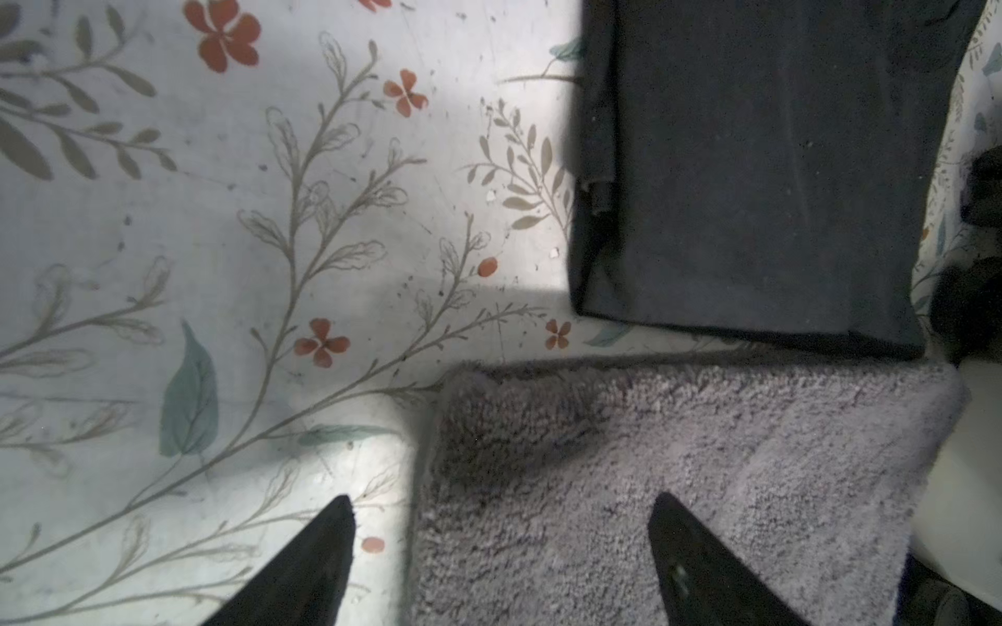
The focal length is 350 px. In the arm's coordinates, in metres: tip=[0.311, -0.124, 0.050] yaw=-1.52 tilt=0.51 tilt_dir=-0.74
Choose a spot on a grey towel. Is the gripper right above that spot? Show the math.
Grey towel: pixel (795, 453)
Spot straight below the gripper: (486, 497)
Error right in the image ~ 0.138 m
Error up in the image ~ -0.011 m (as if seen from straight overhead; perspective puts the point's pixel above the landing spot)
Image right, in the arm's axes = (cos(yaw), sin(yaw)) = (cos(-1.52), sin(-1.52)) = (0.051, -0.999)
Image up, in the arm's axes = (-sin(yaw), cos(yaw)) = (0.999, 0.051)
Move = error right * image right + error up * image up = 0.138 * (0.051, -0.999) + (-0.011) * (0.999, 0.051) = (-0.004, -0.138) m
Goal = tip + move = (0.311, -0.124) + (-0.004, -0.138) = (0.307, -0.262) m
Distance to move = sqrt((-0.004)**2 + (-0.138)**2) = 0.138 m
Lined up (within 0.02 m)? 0.138 >= 0.02, so no
